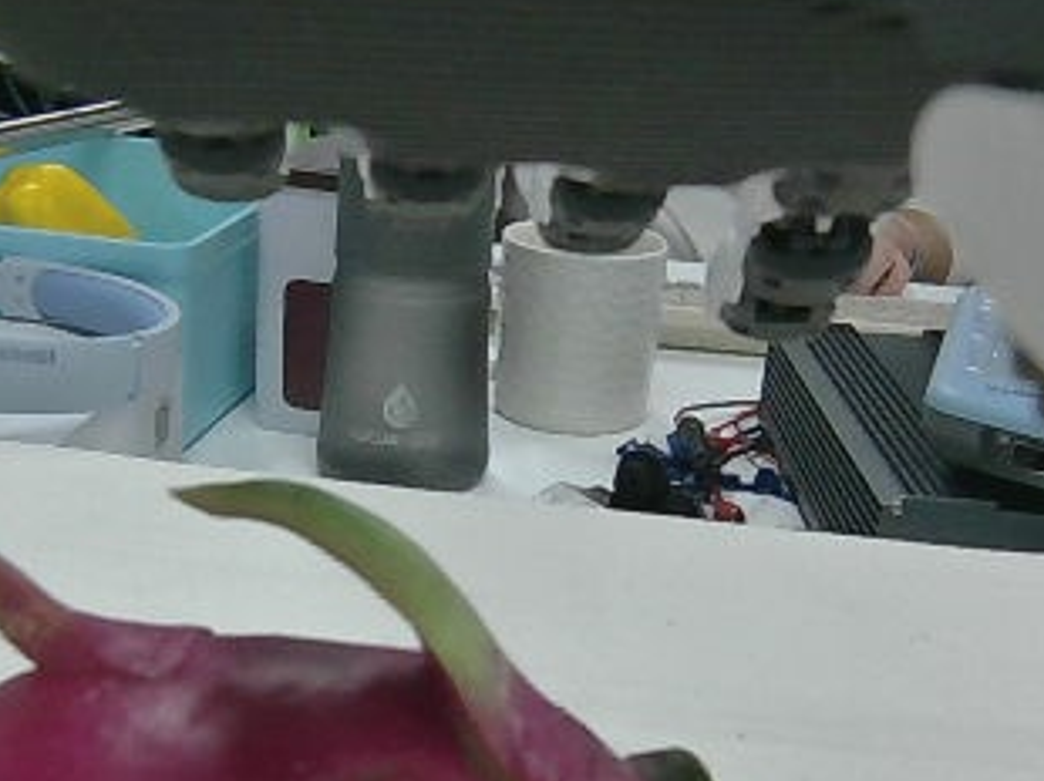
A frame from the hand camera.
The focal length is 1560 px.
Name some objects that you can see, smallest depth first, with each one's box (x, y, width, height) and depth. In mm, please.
- gray water bottle: [317, 158, 178, 330], 691 mm
- white textured cup: [495, 222, 172, 212], 777 mm

